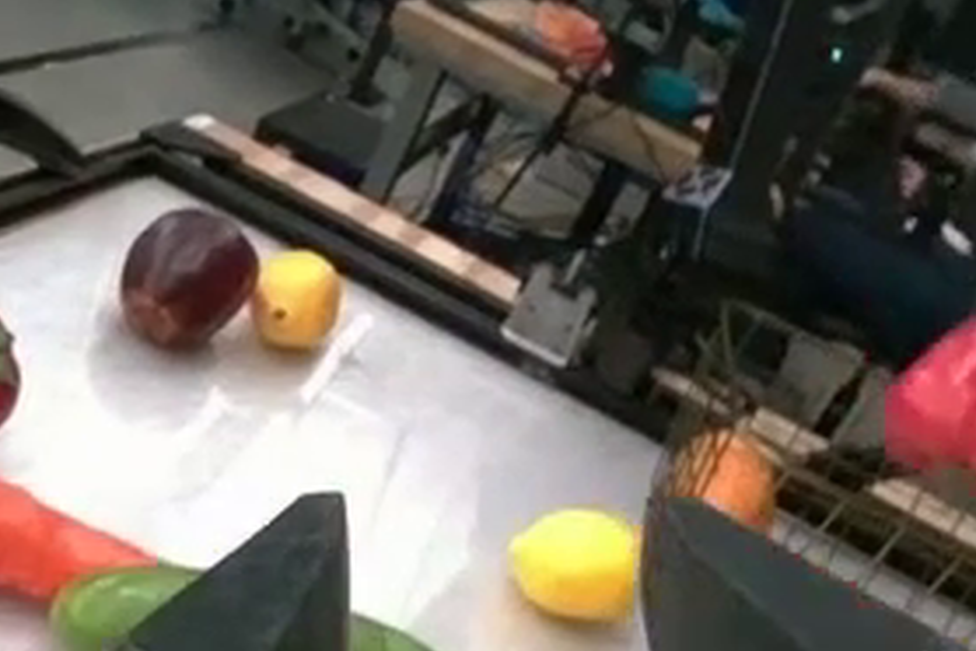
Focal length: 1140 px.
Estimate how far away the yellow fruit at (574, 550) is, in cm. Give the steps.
Real span ≈ 4.9 cm
Endpoints: (568, 616), (578, 512)
Span in the image = √((578 − 568)² + (616 − 512)²) = 104 px
Depth = focal length × real span / span in the image = 1140 × 4.9 / 104 = 53.7 cm
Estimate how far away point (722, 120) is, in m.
0.73
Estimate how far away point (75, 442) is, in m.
0.50
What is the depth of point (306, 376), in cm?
64.2
